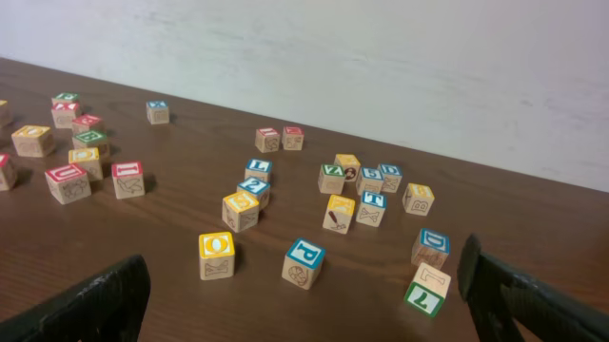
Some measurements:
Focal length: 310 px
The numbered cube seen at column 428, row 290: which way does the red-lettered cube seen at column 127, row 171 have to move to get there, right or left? right
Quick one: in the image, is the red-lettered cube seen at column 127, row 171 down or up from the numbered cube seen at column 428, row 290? up
